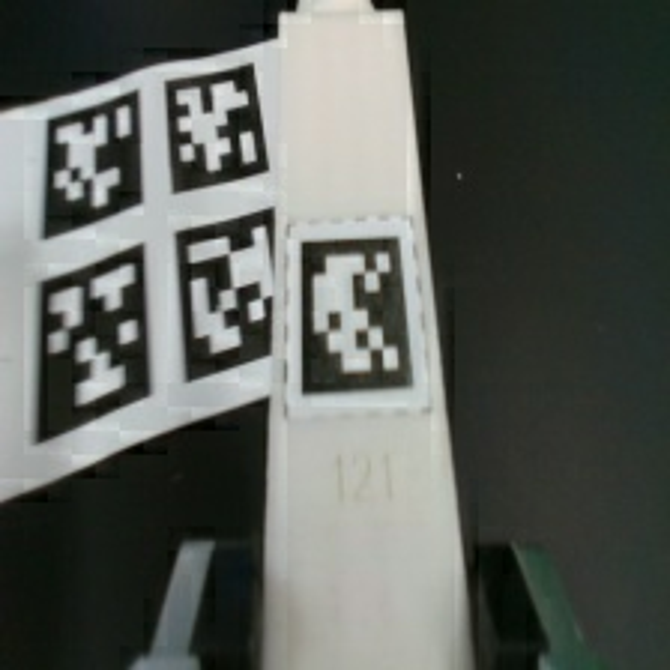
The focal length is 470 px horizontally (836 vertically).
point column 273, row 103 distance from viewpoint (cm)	25.6
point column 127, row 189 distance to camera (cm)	23.4
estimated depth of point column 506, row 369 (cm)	20.5
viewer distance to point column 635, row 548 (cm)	18.1
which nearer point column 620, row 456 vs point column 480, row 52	point column 620, row 456
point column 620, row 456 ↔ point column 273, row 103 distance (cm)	19.0
